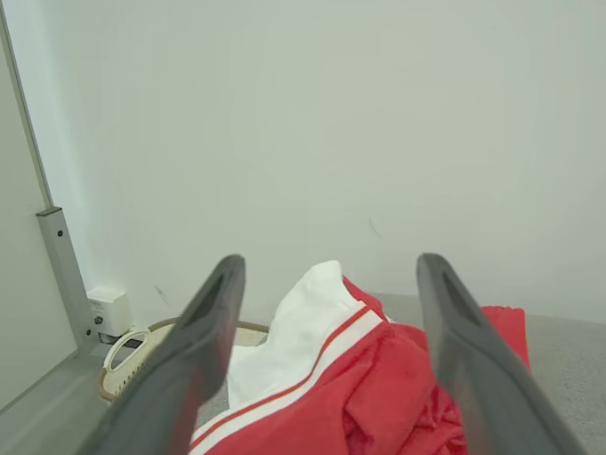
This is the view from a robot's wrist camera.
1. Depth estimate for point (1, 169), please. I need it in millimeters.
approx. 676 millimeters
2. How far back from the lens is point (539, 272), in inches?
approx. 21.0 inches
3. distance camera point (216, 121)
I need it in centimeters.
approx. 64.3 centimeters
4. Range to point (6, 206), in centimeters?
approx. 68.8 centimeters
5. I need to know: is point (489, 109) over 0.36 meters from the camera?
yes
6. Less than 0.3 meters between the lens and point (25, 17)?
no
